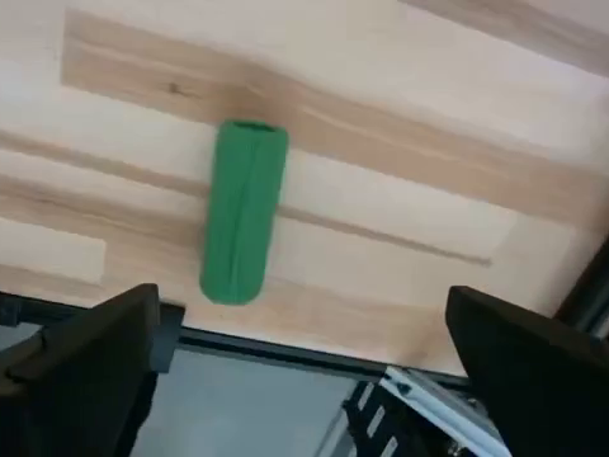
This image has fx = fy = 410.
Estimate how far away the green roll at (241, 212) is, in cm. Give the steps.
Real span ~ 3.6 cm
Endpoints: (208, 207), (273, 218)
Span in the image = sqrt((273 - 208)**2 + (218 - 207)**2) = 66 px
Distance from the camera = focal length * real span / span in the image = 410 * 3.6 / 66 = 22.4 cm
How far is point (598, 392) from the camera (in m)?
0.063
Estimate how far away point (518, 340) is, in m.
0.080
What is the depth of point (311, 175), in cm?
24.9
